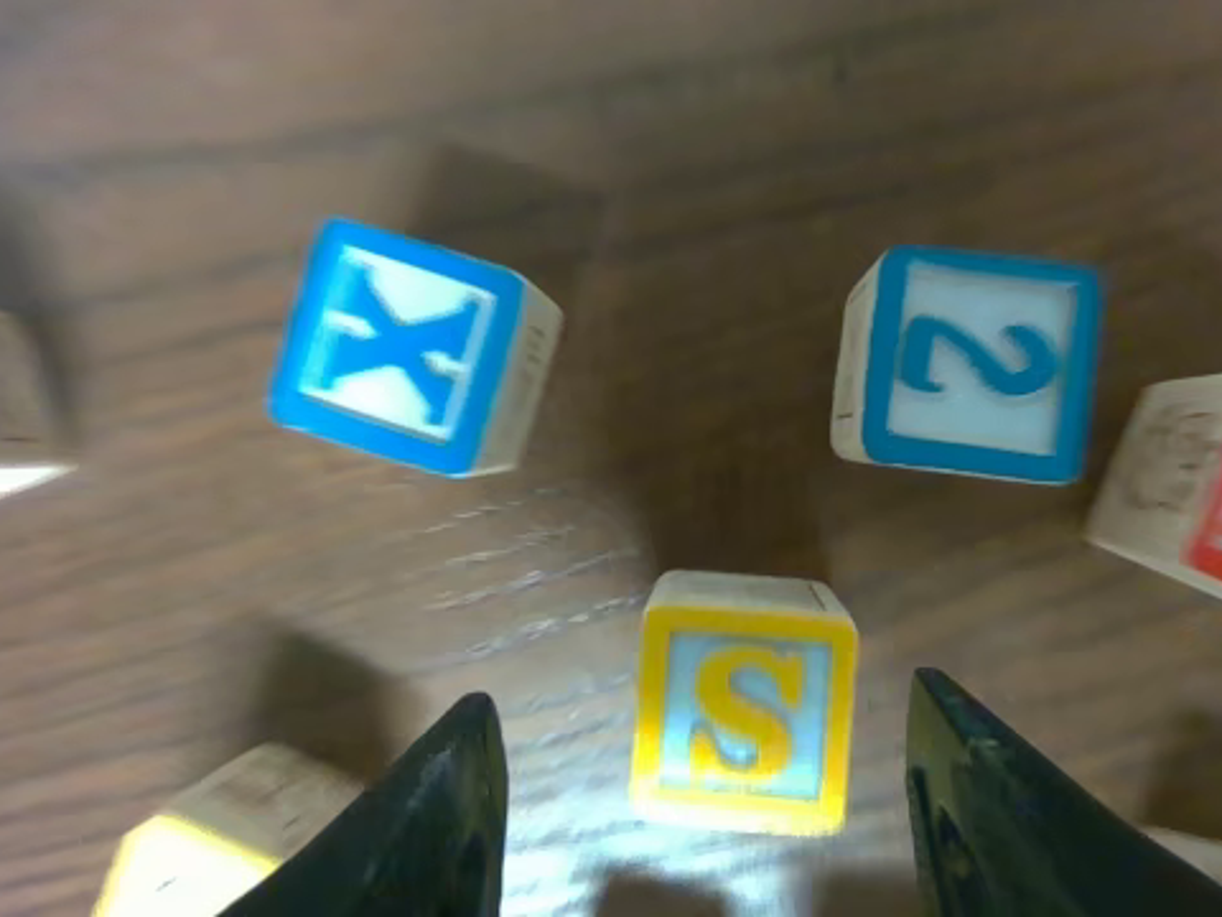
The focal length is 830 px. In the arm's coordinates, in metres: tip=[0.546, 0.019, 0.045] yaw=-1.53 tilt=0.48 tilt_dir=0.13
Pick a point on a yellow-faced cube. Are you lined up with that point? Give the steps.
Yellow-faced cube: at (749, 648)
Going straight down, the gripper lands at: (686, 720)
Offset right in the picture: about 0.008 m
Offset up in the picture: about 0.010 m
Picture right, in the arm's axes = (cos(yaw), sin(yaw)) = (cos(-1.53), sin(-1.53)) = (0.041, -0.999)
Picture up, in the arm's axes = (-sin(yaw), cos(yaw)) = (0.999, 0.041)
Move = offset right * picture right + offset up * picture up = 0.008 * (0.041, -0.999) + 0.010 * (0.999, 0.041) = (0.010, -0.008) m
Target = tip + move = (0.546, 0.019) + (0.010, -0.008) = (0.556, 0.011) m
Length of the move = sqrt(0.010^2 + (-0.008)^2) = 0.013 m
Lined up (within 0.02 m)? 0.013 < 0.02, so yes
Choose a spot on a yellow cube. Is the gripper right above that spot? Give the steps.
Yellow cube: at (240, 824)
Going straight down, the gripper lands at: (686, 720)
Offset right in the picture: about -0.067 m
Offset up in the picture: about -0.020 m
Picture right, in the arm's axes = (cos(yaw), sin(yaw)) = (cos(-1.53), sin(-1.53)) = (0.041, -0.999)
Picture up, in the arm's axes = (-sin(yaw), cos(yaw)) = (0.999, 0.041)
Move = offset right * picture right + offset up * picture up = -0.067 * (0.041, -0.999) + (-0.020) * (0.999, 0.041) = (-0.023, 0.066) m
Target = tip + move = (0.546, 0.019) + (-0.023, 0.066) = (0.523, 0.085) m
Length of the move = sqrt((-0.023)^2 + 0.066^2) = 0.070 m
Lined up (within 0.02 m)? 0.070 >= 0.02, so no
